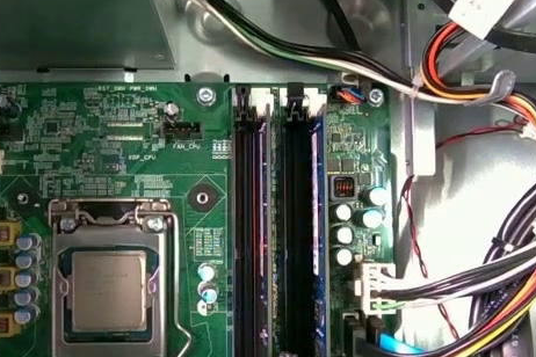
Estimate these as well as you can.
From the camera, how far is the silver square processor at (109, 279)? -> The z-distance from the camera to the silver square processor at (109, 279) is 185 mm.
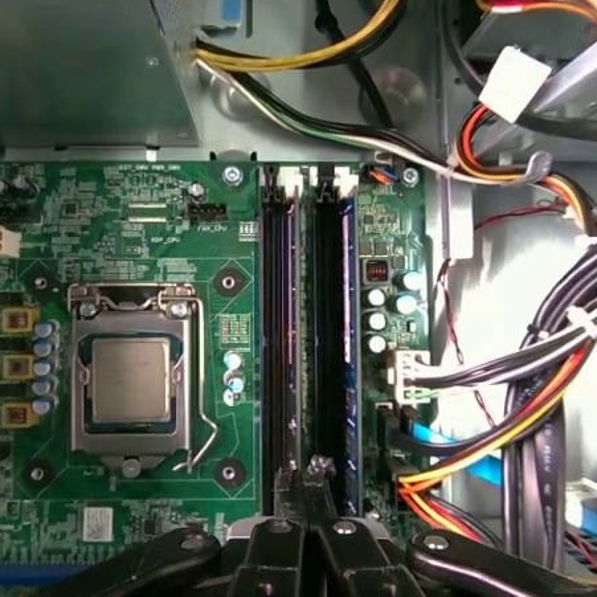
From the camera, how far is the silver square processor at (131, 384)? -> The z-distance from the camera to the silver square processor at (131, 384) is 202 mm.
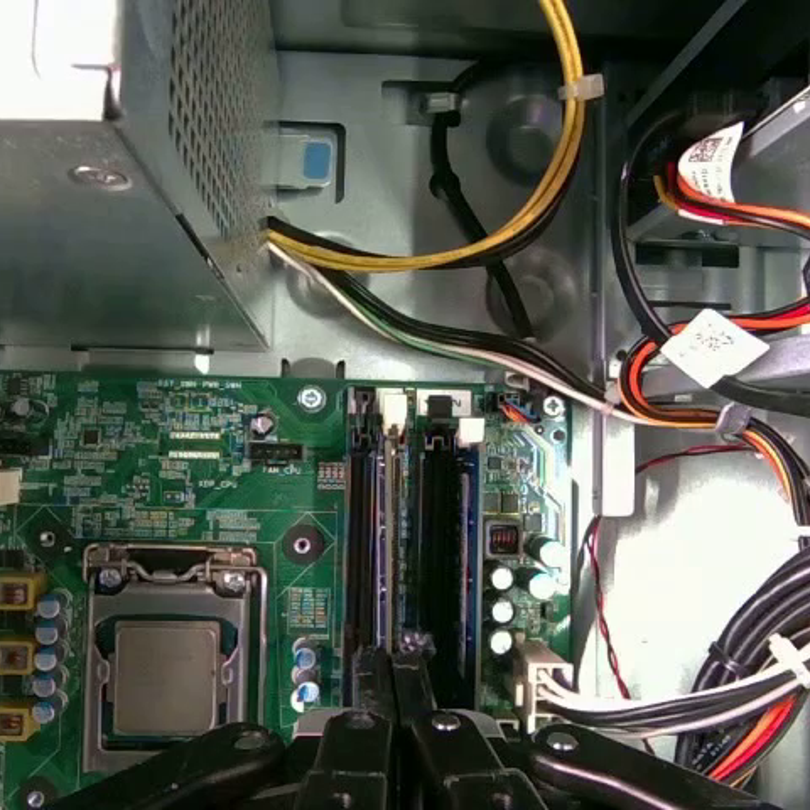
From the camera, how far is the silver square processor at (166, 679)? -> The z-distance from the camera to the silver square processor at (166, 679) is 189 mm.
